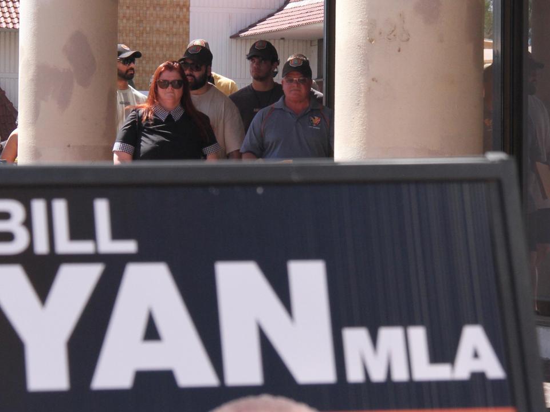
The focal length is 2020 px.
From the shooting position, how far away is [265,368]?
437 cm

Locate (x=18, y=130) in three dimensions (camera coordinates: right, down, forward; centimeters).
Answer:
(-176, -52, 1387)

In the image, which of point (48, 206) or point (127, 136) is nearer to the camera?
point (48, 206)

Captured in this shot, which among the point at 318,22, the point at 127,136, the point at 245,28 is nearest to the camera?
the point at 127,136

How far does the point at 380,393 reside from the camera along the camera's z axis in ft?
14.3

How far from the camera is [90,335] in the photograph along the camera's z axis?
14.1ft

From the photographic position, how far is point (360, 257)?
14.9ft

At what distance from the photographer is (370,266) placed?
4.53 meters

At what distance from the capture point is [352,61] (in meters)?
9.69

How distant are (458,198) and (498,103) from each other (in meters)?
10.8

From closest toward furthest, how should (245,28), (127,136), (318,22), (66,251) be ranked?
(66,251) → (127,136) → (318,22) → (245,28)

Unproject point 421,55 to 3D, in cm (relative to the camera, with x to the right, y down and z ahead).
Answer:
(68, -70, 941)

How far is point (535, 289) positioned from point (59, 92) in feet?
13.2

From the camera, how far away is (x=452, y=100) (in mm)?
9532

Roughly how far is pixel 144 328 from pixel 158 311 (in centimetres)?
5

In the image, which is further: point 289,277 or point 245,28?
point 245,28

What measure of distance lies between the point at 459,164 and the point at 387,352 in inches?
20.2

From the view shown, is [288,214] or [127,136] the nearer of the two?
[288,214]

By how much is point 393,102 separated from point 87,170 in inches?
201

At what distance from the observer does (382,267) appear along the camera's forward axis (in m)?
4.54

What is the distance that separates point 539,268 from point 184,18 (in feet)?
168

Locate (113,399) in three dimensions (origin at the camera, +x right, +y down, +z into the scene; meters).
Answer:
(-0.35, 0.41, 4.30)

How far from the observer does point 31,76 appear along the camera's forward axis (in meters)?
13.3
